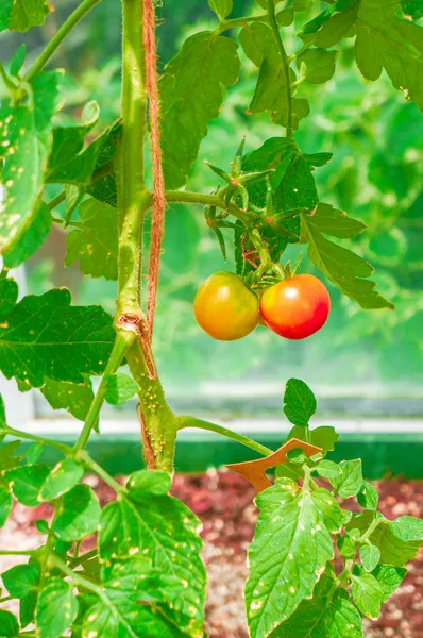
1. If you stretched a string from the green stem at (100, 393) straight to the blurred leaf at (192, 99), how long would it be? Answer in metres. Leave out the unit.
0.263
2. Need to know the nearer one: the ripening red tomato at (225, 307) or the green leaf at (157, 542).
green leaf
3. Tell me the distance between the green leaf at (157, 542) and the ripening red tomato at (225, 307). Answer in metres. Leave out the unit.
0.177
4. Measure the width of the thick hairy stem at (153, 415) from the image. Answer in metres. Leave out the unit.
0.020
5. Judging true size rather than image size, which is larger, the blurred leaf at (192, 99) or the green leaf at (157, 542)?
blurred leaf
